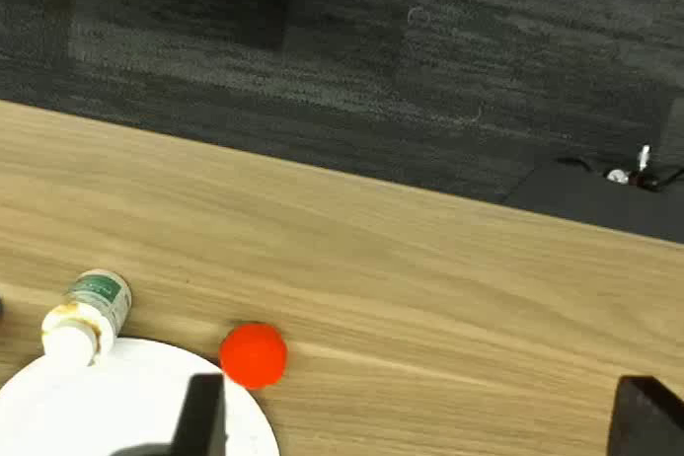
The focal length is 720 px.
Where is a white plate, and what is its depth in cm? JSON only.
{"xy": [68, 416], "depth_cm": 52.1}
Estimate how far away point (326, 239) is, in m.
0.50
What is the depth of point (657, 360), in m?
0.53
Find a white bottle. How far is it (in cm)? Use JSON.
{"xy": [81, 324], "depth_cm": 41.4}
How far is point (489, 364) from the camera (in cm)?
53.0
